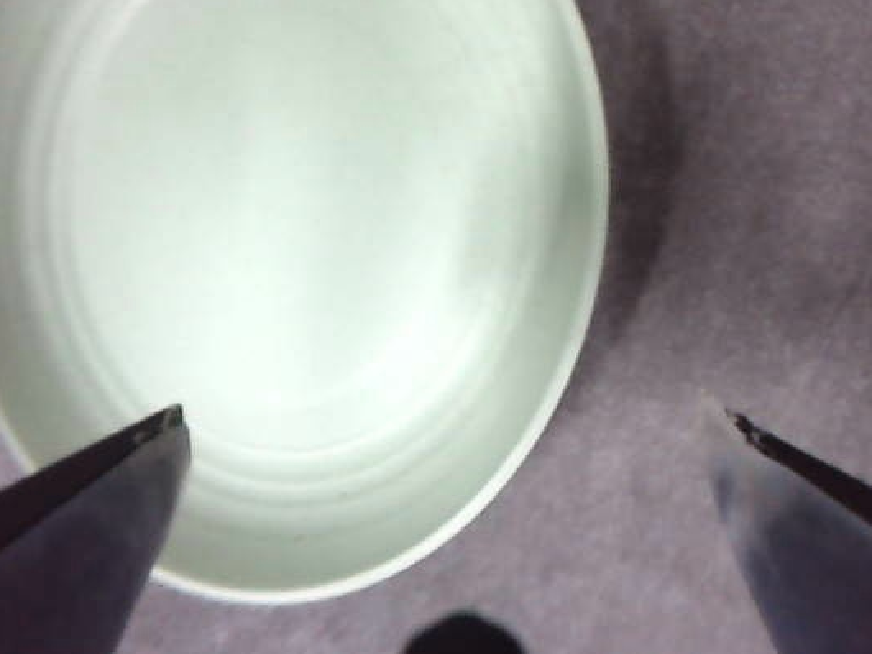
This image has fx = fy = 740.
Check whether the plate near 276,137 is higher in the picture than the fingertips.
Yes.
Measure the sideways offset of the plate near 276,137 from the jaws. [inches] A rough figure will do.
2in to the left, more or less.
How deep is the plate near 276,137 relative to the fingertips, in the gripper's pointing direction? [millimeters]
84mm forward.
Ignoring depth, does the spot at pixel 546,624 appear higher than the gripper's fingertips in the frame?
No.
